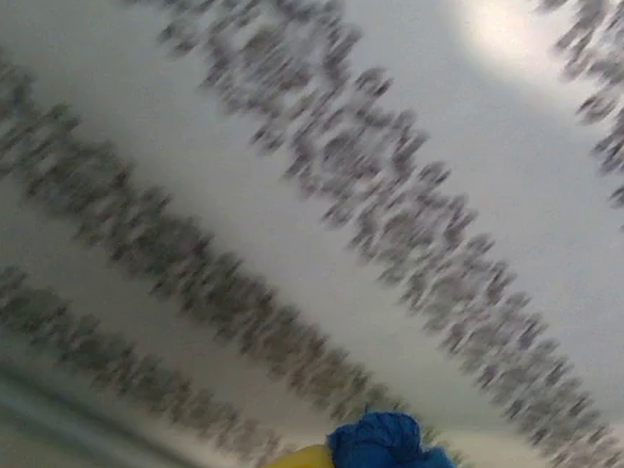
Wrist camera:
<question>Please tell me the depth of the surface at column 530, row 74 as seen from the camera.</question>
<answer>0.241 m.</answer>
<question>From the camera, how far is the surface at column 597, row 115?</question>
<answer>Around 0.252 m.</answer>
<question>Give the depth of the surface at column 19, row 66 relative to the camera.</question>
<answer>It's about 0.260 m away.</answer>
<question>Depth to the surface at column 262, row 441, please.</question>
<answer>The depth is 0.531 m.</answer>
